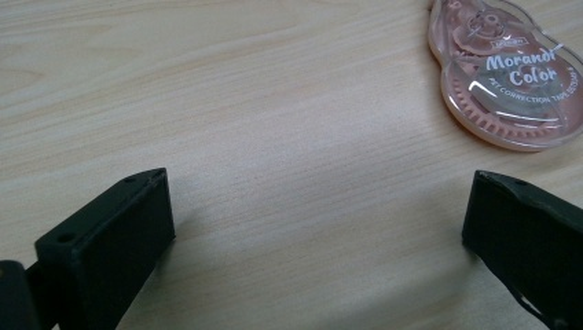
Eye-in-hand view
> Point to the correction tape. (Use "missing" if it's out of view.)
(505, 76)
> What's the camera depth reading for the spot at (274, 297) (inches)? A rough figure will do.
Estimated at 4 in.
> Where along the depth axis is the spot at (454, 289), counting from the camera (inches)? A rough figure will do.
Its depth is about 4 in.
